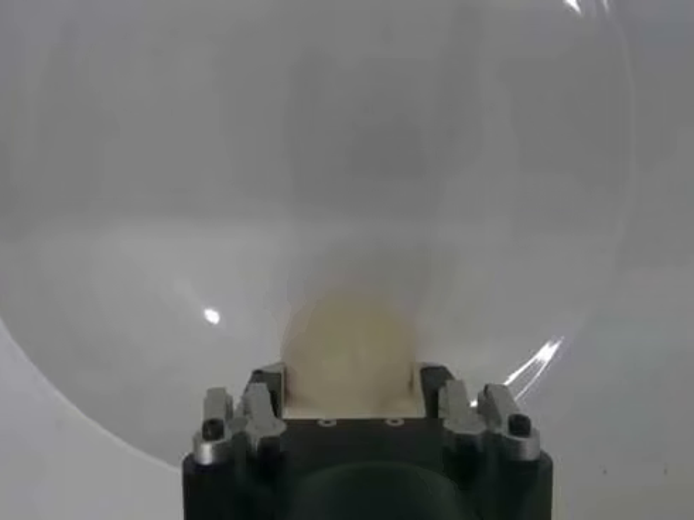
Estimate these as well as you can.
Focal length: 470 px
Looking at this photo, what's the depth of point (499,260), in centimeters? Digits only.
25.2

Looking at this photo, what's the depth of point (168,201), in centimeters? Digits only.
22.4

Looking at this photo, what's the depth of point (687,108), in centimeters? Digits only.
26.9

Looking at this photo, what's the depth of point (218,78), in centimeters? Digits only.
21.7

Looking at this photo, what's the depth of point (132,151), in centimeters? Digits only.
21.6

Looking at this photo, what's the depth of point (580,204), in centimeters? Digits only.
24.9

